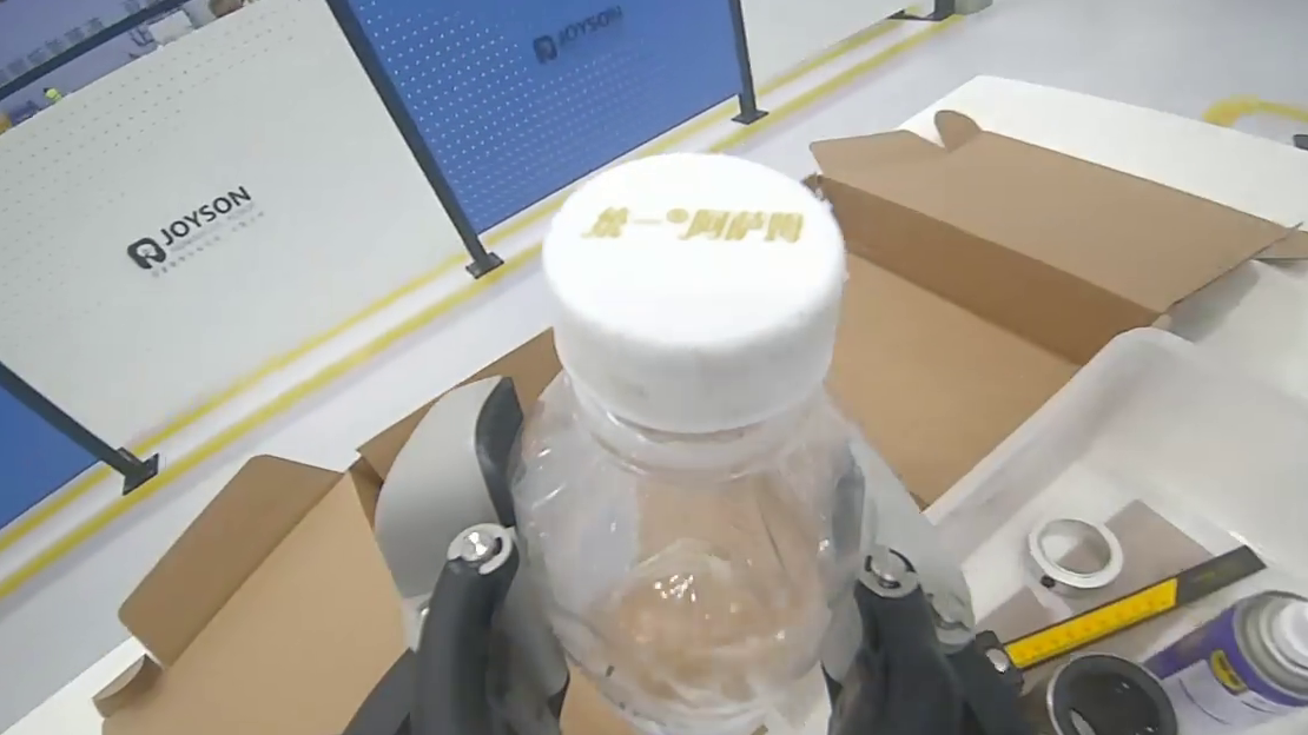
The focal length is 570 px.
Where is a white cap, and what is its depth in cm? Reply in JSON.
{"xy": [695, 277], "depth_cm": 6.6}
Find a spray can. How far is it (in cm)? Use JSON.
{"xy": [1276, 653], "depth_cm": 19.2}
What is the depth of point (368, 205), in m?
2.024
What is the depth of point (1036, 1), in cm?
276.8
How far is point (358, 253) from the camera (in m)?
2.093
